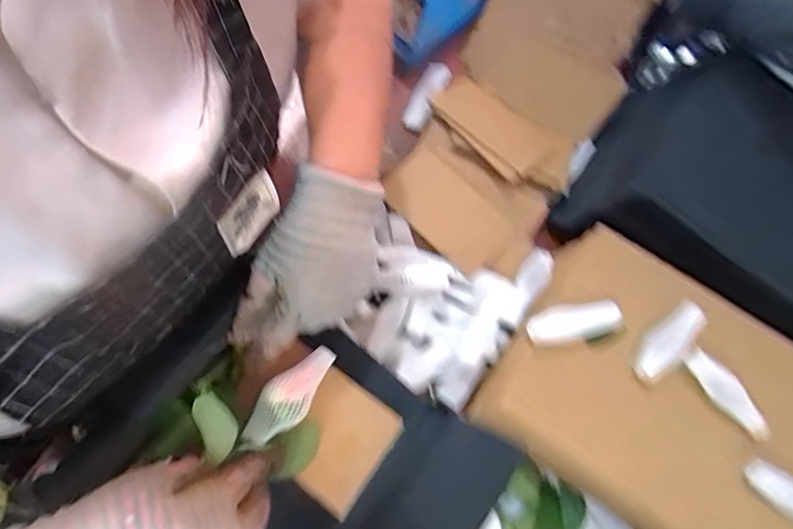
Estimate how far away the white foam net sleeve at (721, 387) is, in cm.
41.8
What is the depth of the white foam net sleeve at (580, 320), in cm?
43.9
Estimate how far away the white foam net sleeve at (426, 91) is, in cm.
57.9
